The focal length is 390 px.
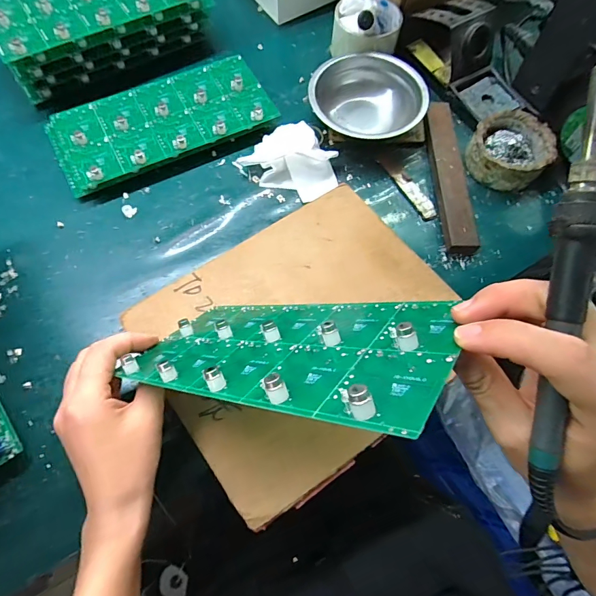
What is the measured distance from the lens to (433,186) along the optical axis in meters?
0.435

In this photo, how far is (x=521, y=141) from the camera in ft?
1.409

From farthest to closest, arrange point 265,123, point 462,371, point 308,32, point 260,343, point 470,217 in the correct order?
point 308,32 > point 265,123 > point 470,217 > point 260,343 > point 462,371

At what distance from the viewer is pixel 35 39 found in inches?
16.49

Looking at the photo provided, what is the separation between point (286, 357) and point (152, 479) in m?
0.135

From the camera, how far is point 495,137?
456 mm

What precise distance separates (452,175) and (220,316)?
0.971 feet

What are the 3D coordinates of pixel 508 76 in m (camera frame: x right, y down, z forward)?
(0.278, -0.293, 0.520)

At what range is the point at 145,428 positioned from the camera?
0.265 m

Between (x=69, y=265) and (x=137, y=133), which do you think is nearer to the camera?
(x=69, y=265)

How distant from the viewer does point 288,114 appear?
48.3cm

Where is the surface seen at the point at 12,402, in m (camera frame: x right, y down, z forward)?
(-0.240, 0.088, 0.331)

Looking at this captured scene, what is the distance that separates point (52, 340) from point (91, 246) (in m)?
0.097

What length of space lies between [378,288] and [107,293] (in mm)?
258

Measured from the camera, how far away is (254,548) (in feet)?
1.507

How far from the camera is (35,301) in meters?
0.371

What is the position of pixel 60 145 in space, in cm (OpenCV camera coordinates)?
(-25.2, -16.2, 41.7)

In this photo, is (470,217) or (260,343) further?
(470,217)

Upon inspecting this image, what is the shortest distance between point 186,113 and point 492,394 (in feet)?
1.370

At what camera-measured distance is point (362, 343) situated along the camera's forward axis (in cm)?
20.9

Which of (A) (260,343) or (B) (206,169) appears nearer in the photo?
(A) (260,343)

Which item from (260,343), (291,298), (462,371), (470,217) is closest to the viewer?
(462,371)

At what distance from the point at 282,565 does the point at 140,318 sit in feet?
1.076
